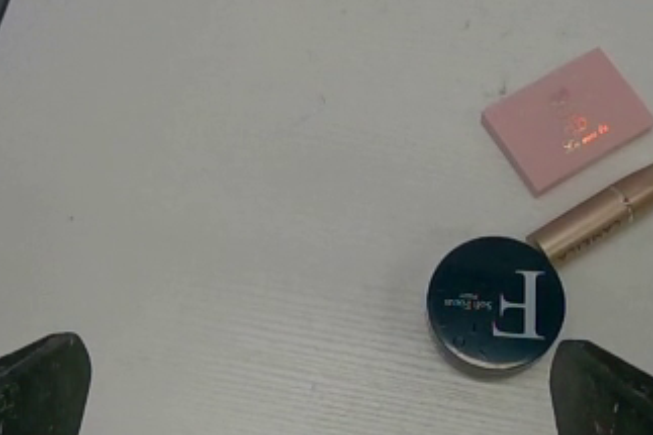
the pink palette tip-to-tip length = 7.5 cm
